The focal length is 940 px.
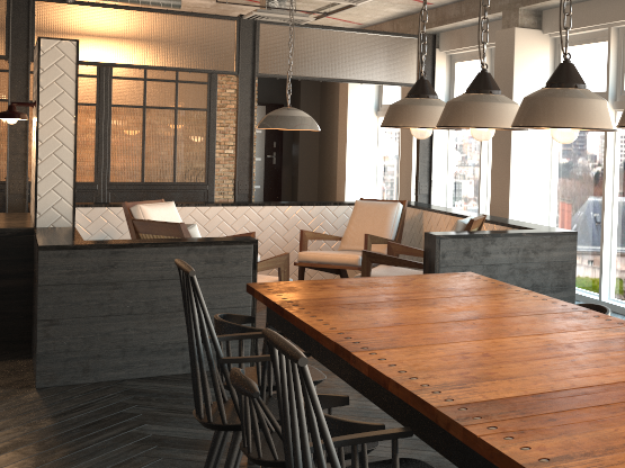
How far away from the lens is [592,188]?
28.6 feet

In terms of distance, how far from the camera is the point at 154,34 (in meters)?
10.4

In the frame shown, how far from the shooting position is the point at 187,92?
38.1ft

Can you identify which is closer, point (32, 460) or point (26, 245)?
point (32, 460)

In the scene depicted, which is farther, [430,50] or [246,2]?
[246,2]

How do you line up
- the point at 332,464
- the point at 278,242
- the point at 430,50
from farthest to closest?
1. the point at 430,50
2. the point at 278,242
3. the point at 332,464

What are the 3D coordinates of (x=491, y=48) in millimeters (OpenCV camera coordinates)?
(1962, -2145, 10885)

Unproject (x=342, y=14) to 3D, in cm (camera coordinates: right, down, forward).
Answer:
(35, -283, 1263)

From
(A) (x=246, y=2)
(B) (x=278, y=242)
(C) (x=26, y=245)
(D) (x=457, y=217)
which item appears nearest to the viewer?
(C) (x=26, y=245)

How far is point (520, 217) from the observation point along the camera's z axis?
9436 millimetres

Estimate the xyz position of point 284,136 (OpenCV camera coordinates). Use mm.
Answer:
(-467, -1780, 18361)

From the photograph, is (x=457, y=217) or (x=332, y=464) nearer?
(x=332, y=464)

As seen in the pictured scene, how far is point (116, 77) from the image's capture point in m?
11.4

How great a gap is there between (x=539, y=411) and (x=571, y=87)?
1.09m

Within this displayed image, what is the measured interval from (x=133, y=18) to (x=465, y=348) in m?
7.83

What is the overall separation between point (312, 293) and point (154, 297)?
6.85ft

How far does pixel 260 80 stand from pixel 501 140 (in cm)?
922

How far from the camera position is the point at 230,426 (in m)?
3.71

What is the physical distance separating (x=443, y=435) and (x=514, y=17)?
7.41 m

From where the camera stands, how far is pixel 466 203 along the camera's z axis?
11653mm

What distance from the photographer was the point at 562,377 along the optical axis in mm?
2828

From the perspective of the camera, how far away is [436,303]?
423cm

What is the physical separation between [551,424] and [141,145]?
31.5ft
